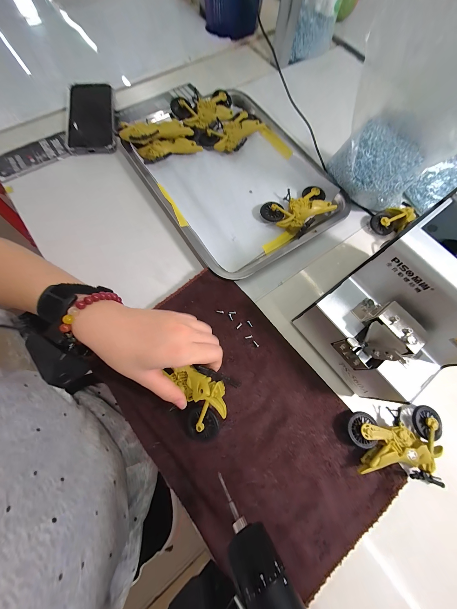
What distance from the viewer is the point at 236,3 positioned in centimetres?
48.6

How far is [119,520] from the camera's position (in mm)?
260

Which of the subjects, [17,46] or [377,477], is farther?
[17,46]

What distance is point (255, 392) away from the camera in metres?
0.262

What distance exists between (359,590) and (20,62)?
2988 mm

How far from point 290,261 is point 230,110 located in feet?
1.051

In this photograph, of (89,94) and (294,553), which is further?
(89,94)

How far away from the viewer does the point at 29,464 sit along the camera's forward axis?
207mm

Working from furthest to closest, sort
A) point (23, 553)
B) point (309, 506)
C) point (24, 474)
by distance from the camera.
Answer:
point (309, 506)
point (24, 474)
point (23, 553)

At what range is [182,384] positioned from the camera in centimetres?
23.6

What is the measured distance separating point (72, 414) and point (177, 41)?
93.0 centimetres

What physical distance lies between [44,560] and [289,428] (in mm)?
249

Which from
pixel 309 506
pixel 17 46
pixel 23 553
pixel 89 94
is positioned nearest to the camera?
pixel 23 553

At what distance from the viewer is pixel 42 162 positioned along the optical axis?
36.0 cm

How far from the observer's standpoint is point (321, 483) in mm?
230

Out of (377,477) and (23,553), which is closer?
(23,553)

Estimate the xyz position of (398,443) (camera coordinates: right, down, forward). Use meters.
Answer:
(0.192, 0.159, 0.237)

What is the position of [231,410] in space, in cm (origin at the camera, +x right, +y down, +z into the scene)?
(0.4, 12.9, 25.3)

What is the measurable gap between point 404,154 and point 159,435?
48.0cm

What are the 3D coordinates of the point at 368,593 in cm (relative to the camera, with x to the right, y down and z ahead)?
(17.4, 36.0, 25.4)

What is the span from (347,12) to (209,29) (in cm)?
34.0

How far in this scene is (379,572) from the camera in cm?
26.4

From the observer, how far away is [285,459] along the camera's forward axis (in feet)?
0.777
